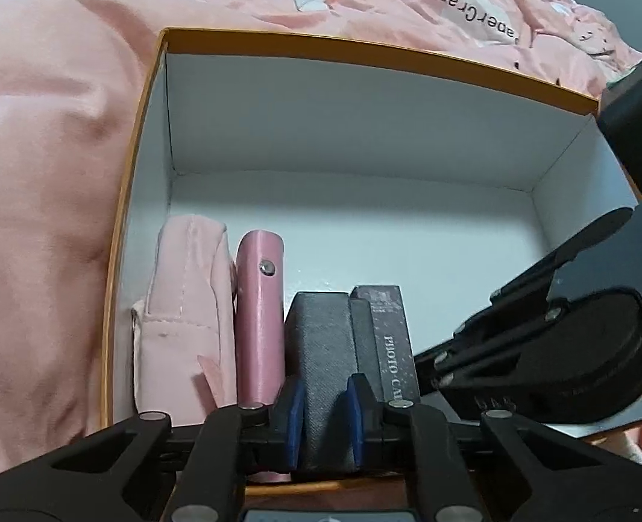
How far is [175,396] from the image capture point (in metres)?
0.139

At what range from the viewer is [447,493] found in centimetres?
6.6

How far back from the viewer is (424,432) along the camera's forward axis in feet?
0.297

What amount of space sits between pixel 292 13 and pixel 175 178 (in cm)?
25.3

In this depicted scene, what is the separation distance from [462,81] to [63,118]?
22.9 centimetres

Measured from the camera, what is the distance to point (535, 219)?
35.0cm

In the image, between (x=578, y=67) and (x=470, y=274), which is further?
(x=578, y=67)

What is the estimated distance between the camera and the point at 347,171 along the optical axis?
0.327m

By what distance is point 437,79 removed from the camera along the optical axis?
0.836 ft

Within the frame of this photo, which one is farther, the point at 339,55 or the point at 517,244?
the point at 517,244

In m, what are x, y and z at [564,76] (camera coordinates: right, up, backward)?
(0.357, 0.277, -0.558)

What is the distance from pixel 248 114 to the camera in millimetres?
267

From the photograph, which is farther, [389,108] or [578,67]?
[578,67]

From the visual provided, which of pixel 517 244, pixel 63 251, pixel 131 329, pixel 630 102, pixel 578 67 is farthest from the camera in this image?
pixel 578 67

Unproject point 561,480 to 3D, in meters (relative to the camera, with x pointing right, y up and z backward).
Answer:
(0.042, -0.037, -0.063)

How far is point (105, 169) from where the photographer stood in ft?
0.724

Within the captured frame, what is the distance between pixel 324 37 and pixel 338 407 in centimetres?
18.7

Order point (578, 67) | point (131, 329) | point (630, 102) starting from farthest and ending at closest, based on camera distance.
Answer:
1. point (578, 67)
2. point (131, 329)
3. point (630, 102)

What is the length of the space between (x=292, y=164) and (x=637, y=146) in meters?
0.248

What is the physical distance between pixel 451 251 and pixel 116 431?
0.269 m

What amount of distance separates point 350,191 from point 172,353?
0.674 feet

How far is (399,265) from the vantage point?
0.980ft

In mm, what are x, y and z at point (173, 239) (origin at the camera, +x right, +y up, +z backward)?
(-59, 9, -173)
